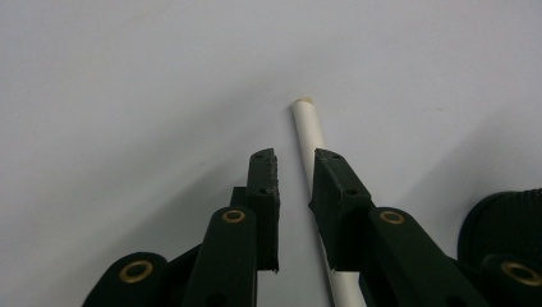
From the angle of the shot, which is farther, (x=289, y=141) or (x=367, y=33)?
(x=367, y=33)

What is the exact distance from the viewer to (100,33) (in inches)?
6.37

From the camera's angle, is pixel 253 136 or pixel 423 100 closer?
pixel 253 136

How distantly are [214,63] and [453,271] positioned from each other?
152mm

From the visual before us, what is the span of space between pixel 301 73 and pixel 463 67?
0.114 metres

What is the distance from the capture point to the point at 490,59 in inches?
7.57

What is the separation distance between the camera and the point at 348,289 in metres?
0.116

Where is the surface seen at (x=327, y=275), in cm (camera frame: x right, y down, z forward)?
(2.9, 6.2, 14.0)

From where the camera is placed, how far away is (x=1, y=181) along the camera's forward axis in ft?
0.440

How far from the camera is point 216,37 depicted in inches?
6.70

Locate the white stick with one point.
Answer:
[313, 143]

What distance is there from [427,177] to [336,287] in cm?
8.5

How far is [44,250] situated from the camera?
0.421 feet

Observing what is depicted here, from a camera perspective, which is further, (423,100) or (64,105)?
(423,100)

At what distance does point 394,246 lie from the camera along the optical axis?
61 millimetres

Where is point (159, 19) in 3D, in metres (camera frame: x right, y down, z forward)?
(-0.069, -0.082, 0.169)

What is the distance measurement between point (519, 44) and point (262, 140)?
20.3cm

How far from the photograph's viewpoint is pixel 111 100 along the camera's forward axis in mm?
152
